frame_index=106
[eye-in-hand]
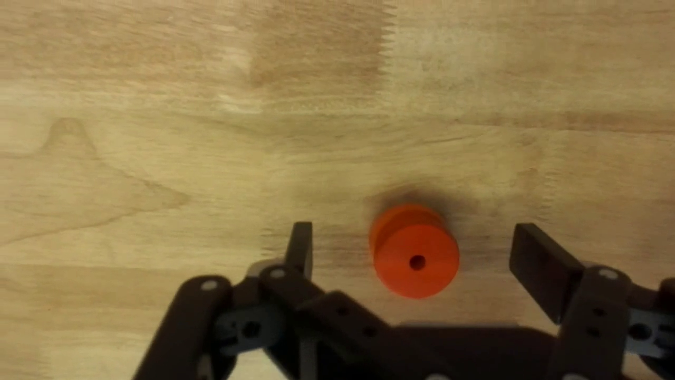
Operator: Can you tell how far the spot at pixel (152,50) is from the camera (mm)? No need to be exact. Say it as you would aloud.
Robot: One hundred fifty-nine millimetres
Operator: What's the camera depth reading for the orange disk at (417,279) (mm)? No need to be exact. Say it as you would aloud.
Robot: One hundred sixty-five millimetres
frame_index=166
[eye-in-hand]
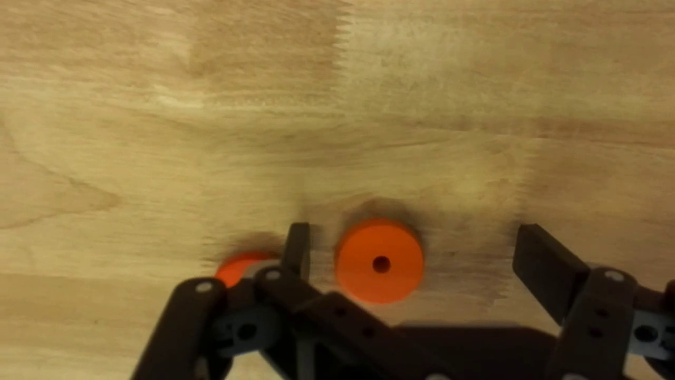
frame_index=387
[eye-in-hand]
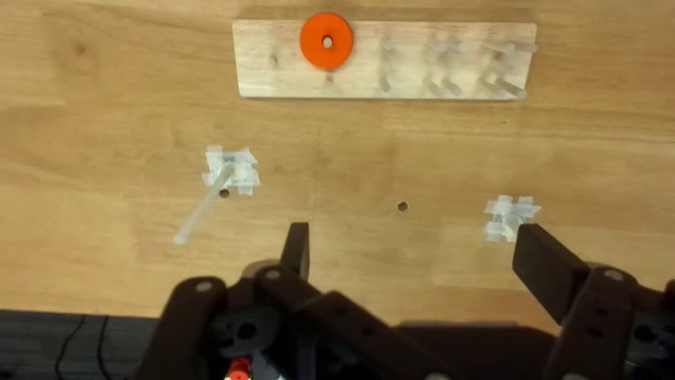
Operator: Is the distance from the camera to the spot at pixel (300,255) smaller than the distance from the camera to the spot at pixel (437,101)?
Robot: Yep
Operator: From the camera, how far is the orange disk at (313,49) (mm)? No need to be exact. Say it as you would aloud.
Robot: Two hundred seventy millimetres
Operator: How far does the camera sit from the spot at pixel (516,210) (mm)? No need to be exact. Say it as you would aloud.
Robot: Three hundred forty-seven millimetres
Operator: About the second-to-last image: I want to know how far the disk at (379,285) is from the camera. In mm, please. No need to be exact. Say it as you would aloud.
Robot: One hundred fifty-eight millimetres
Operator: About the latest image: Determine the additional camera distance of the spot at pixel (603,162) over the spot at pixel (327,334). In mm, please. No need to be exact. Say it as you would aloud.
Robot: Two hundred forty-two millimetres
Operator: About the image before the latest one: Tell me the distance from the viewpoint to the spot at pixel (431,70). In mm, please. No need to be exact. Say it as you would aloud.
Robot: One hundred forty-seven millimetres
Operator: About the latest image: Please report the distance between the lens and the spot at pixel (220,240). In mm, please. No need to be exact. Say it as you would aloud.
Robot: Three hundred fifty-nine millimetres
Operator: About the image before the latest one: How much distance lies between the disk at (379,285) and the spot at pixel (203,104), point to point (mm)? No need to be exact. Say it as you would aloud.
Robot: One hundred millimetres
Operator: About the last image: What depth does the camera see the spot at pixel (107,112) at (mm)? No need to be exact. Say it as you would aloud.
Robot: Three hundred seven millimetres
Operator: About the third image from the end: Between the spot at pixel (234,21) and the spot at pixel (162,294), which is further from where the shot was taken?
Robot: The spot at pixel (162,294)
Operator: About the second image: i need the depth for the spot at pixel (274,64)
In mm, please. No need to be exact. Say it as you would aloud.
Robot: One hundred forty-six millimetres
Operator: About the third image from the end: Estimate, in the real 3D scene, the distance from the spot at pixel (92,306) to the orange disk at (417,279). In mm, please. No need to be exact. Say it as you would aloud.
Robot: One hundred fifty-eight millimetres
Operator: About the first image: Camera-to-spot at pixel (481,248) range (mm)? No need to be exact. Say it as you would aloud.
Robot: One hundred eighty-five millimetres
